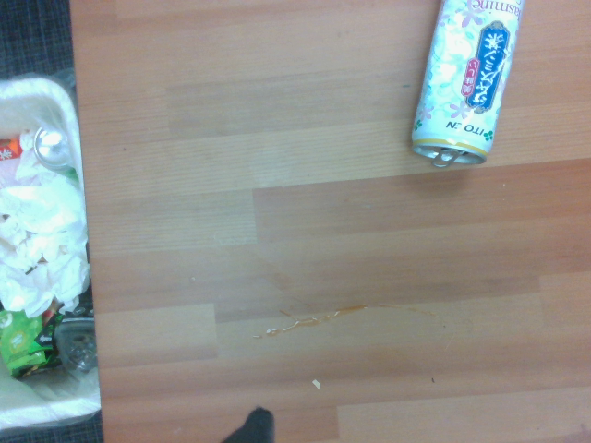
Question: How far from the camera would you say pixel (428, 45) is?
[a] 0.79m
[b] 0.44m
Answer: [b]

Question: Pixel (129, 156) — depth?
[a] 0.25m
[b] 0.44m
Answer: [b]

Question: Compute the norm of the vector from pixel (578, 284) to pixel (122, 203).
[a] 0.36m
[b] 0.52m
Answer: [a]

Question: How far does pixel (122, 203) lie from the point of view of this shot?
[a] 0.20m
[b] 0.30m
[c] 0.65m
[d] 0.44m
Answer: [d]

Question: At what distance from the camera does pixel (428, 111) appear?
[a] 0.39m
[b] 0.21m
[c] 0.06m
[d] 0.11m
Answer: [a]

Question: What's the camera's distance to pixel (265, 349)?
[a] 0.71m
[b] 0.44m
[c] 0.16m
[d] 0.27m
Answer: [b]

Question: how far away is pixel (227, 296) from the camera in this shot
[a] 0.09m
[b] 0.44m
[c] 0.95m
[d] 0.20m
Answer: [b]

